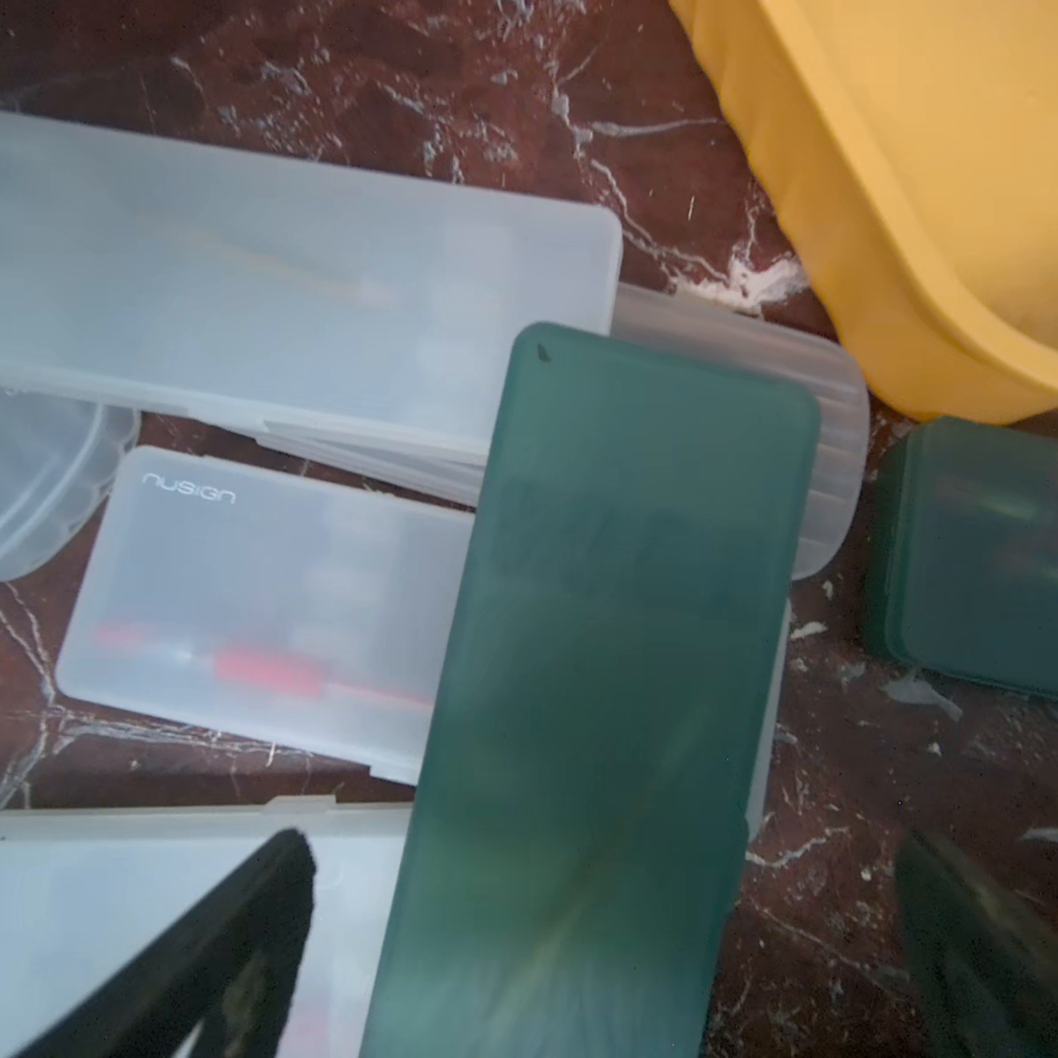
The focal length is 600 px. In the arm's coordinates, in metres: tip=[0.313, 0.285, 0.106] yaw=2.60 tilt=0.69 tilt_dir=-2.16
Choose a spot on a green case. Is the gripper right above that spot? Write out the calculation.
Green case: at (577, 824)
Where the gripper would land: (599, 814)
Error right in the image: about -0.005 m
Error up in the image: about -0.002 m
Image right, in the arm's axes = (cos(yaw), sin(yaw)) = (cos(2.60), sin(2.60)) = (-0.857, 0.516)
Image up, in the arm's axes = (-sin(yaw), cos(yaw)) = (-0.516, -0.857)
Move = error right * image right + error up * image up = -0.005 * (-0.857, 0.516) + (-0.002) * (-0.516, -0.857) = (0.005, -0.001) m
Target = tip + move = (0.313, 0.285) + (0.005, -0.001) = (0.318, 0.284) m
Distance to move = sqrt(0.005^2 + (-0.001)^2) = 0.005 m
Lined up (within 0.02 m)? 0.005 < 0.02, so yes
